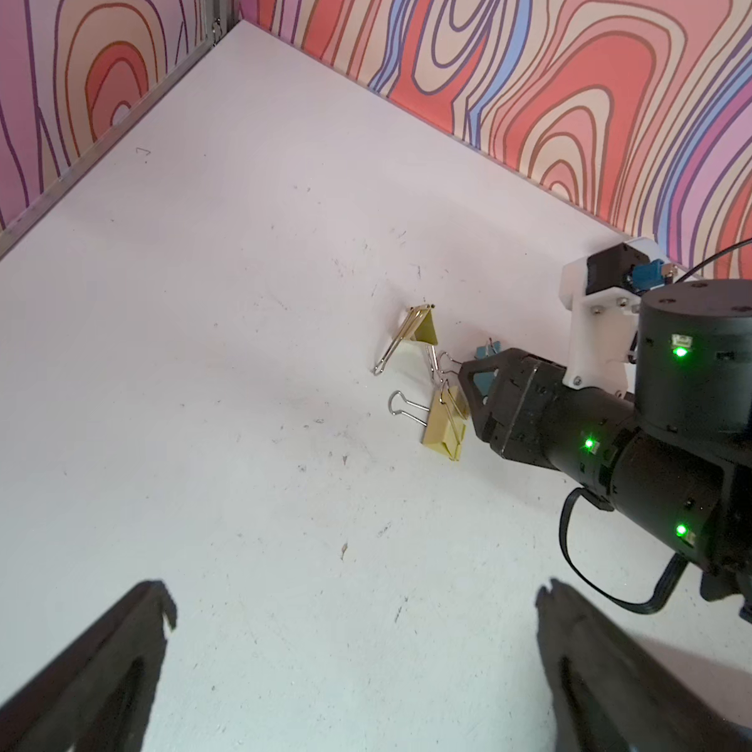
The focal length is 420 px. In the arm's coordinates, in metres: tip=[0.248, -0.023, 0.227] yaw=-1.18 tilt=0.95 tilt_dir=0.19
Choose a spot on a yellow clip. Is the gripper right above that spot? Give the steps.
Yellow clip: pixel (449, 416)
Going straight down, the gripper lands at: (261, 595)
Offset right in the image: about 0.143 m
Offset up in the image: about 0.127 m
Image right, in the arm's axes = (cos(yaw), sin(yaw)) = (cos(-1.18), sin(-1.18)) = (0.381, -0.925)
Image up, in the arm's axes = (-sin(yaw), cos(yaw)) = (0.925, 0.381)
Move = offset right * image right + offset up * image up = 0.143 * (0.381, -0.925) + 0.127 * (0.925, 0.381) = (0.172, -0.084) m
Target = tip + move = (0.248, -0.023) + (0.172, -0.084) = (0.420, -0.107) m
Distance to move = sqrt(0.172^2 + (-0.084)^2) = 0.191 m
Lined up (within 0.02 m)? 0.191 >= 0.02, so no
